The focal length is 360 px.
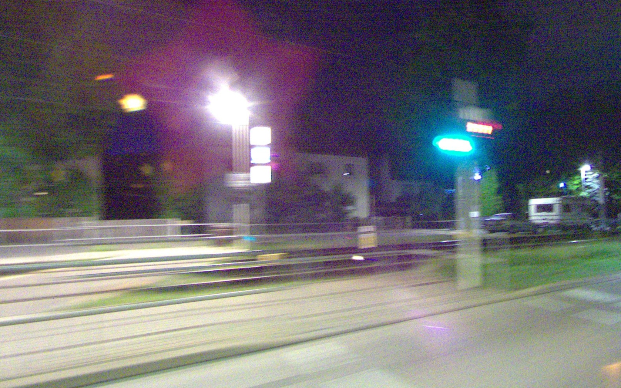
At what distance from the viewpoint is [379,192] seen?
4330 cm

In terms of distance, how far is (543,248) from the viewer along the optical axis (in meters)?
10.1

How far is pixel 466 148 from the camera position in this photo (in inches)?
259

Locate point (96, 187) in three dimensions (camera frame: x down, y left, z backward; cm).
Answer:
(-32, 1149, -1991)

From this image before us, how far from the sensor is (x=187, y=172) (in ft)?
70.7

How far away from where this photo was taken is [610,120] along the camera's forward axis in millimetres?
31453

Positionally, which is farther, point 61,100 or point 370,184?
point 370,184

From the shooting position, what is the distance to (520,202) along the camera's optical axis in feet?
119

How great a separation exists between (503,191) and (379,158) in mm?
14190

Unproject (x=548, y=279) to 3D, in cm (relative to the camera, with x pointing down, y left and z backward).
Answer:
(152, -438, -654)

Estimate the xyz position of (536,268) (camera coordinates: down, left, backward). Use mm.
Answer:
(1569, -4933, -7786)

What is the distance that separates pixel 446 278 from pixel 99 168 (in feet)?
81.2

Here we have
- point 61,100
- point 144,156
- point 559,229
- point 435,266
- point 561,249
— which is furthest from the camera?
point 144,156

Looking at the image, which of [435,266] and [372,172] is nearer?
[435,266]

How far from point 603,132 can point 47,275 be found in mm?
41213

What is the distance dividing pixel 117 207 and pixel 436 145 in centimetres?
3081

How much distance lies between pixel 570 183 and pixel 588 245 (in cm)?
4027

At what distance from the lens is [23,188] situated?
17086 mm

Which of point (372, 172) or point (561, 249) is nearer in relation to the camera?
point (561, 249)

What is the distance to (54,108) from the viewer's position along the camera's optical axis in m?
15.0

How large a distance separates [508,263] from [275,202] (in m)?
17.9

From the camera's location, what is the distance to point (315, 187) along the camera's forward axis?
2664 centimetres

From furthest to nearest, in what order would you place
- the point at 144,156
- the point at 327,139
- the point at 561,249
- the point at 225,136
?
the point at 144,156
the point at 327,139
the point at 225,136
the point at 561,249
